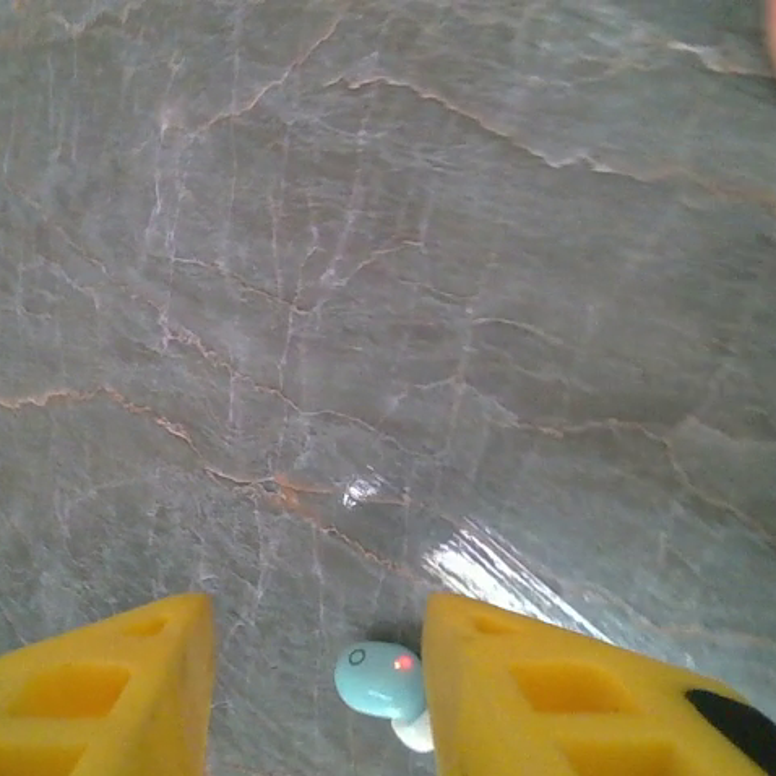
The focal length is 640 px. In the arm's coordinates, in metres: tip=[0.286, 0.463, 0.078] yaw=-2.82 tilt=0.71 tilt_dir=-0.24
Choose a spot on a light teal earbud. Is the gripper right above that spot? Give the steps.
Light teal earbud: pixel (375, 682)
Spot straight below the gripper: (467, 526)
Error right in the picture ~ -0.015 m
Error up in the picture ~ -0.035 m
Picture right, in the arm's axes = (cos(yaw), sin(yaw)) = (cos(-2.82), sin(-2.82)) = (-0.949, -0.316)
Picture up, in the arm's axes = (-sin(yaw), cos(yaw)) = (0.316, -0.949)
Move = error right * picture right + error up * picture up = -0.015 * (-0.949, -0.316) + (-0.035) * (0.316, -0.949) = (0.003, 0.038) m
New position = tip + move = (0.286, 0.463) + (0.003, 0.038) = (0.289, 0.501) m
Length of the move = sqrt(0.003**2 + 0.038**2) = 0.038 m
Lined up (within 0.02 m)? 0.038 >= 0.02, so no
